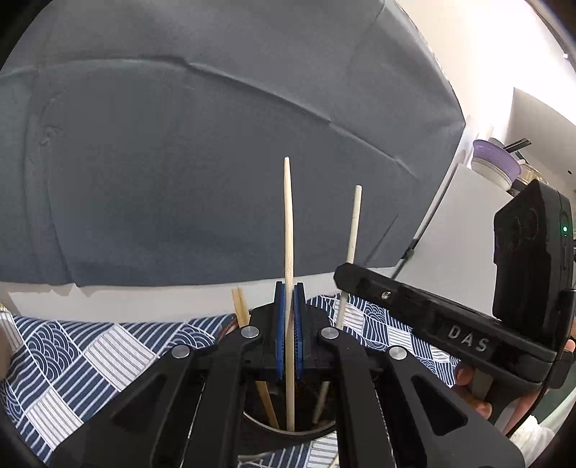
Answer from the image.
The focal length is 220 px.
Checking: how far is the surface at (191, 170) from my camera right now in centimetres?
About 23 centimeters
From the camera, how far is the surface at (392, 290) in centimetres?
About 11 centimeters
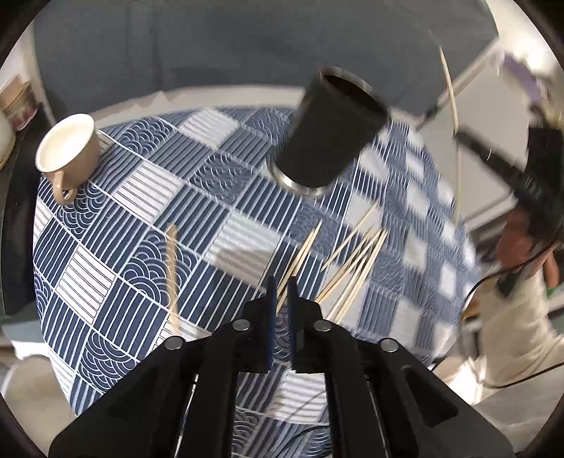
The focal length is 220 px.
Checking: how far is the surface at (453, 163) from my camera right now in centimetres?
About 67 centimeters
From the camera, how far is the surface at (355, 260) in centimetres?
About 33 centimeters
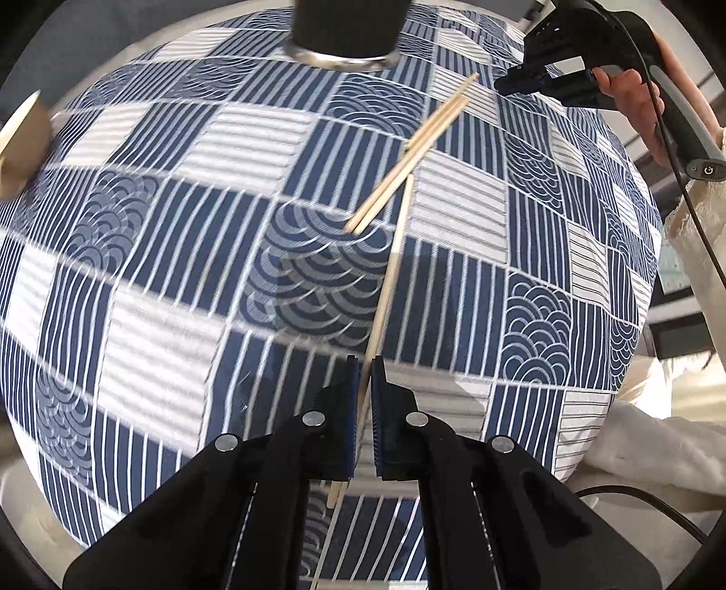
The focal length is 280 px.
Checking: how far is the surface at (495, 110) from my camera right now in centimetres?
About 21 centimeters
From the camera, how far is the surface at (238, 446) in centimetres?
About 6 centimeters
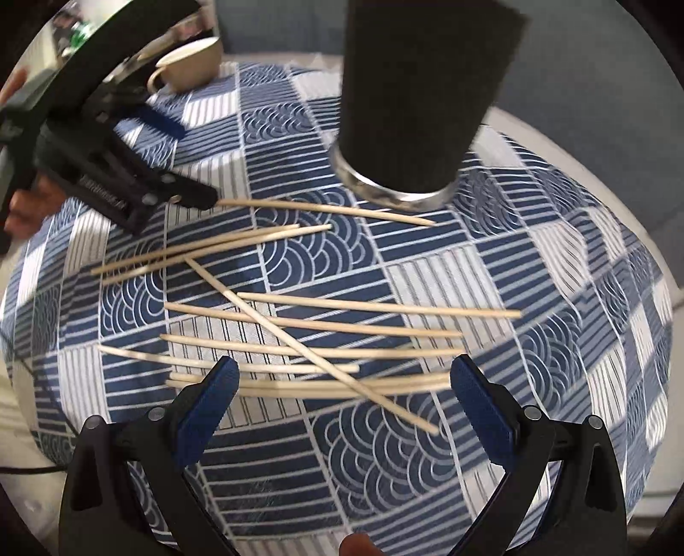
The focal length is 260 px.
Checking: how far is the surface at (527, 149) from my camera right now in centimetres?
About 23 centimeters
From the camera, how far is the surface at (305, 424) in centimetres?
About 13 centimeters
